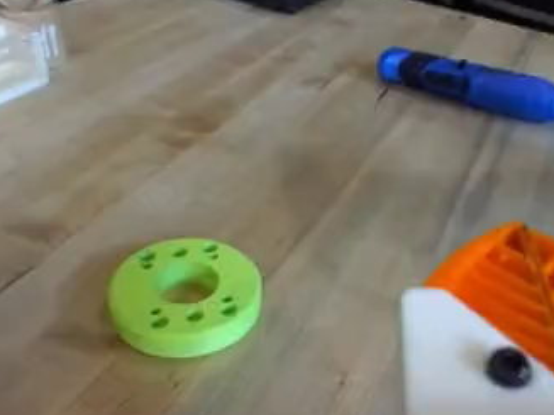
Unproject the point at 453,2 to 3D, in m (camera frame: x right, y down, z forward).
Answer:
(0.689, -0.804, 2.359)

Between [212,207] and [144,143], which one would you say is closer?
[212,207]

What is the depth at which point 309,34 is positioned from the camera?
81.4 cm

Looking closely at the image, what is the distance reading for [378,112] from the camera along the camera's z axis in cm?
64.9

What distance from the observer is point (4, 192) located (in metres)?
0.503

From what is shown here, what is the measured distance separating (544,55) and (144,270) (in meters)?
0.669

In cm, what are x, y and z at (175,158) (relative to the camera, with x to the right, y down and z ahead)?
(-8.6, -4.2, 55.5)

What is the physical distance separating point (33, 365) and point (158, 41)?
48.3 cm

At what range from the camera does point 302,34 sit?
81.2cm

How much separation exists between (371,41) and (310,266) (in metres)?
0.466

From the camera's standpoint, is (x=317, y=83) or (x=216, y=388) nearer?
(x=216, y=388)

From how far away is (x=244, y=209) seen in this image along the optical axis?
19.64 inches

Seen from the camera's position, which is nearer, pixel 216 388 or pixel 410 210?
pixel 216 388

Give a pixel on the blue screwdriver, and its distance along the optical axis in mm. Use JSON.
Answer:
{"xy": [476, 83], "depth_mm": 652}

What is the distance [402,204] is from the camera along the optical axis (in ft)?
1.686

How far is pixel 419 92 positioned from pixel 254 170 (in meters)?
0.258

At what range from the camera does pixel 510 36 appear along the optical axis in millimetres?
871

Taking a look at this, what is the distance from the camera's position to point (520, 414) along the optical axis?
10.1cm
